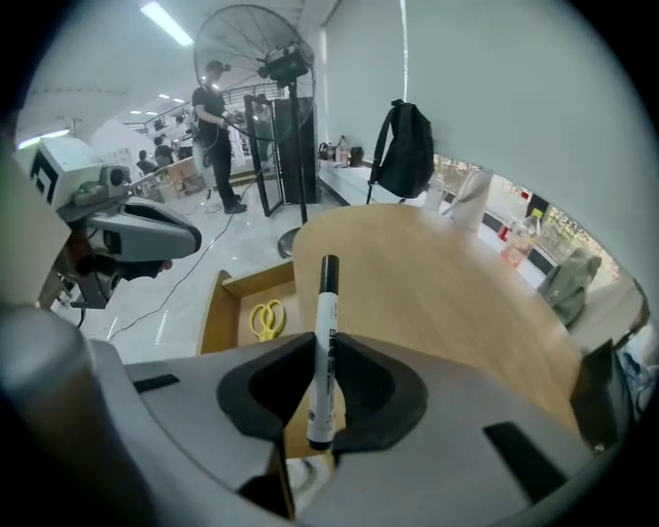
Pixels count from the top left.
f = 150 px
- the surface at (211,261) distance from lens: 39.1 inches
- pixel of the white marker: (324,341)
